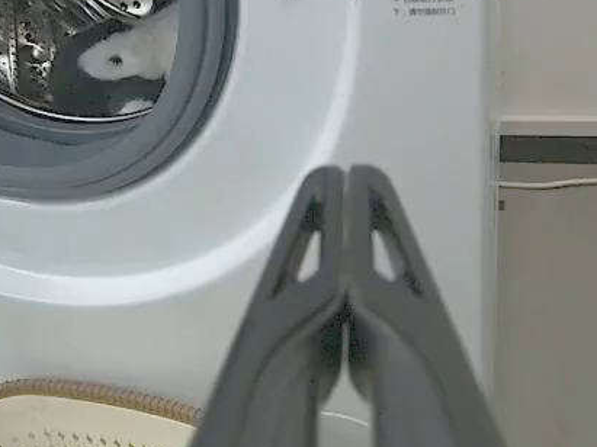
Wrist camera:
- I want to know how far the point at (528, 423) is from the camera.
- 662 millimetres
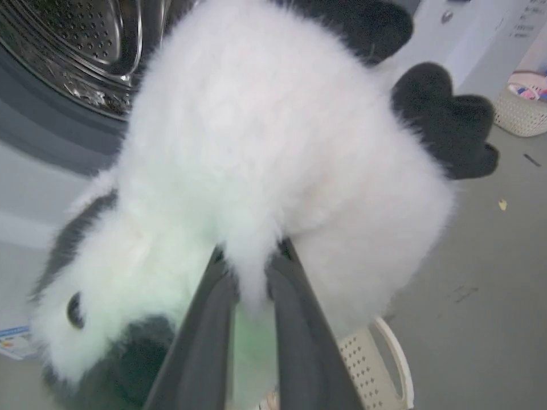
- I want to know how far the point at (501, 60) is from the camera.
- 242 millimetres
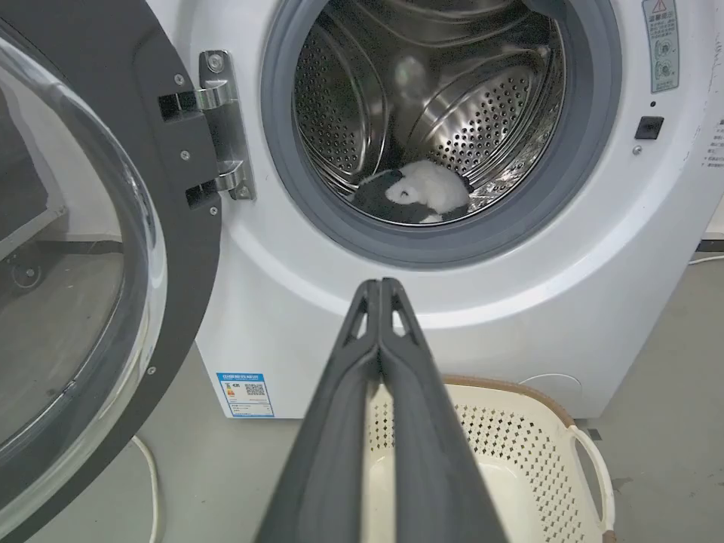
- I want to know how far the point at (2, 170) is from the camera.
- 217 millimetres
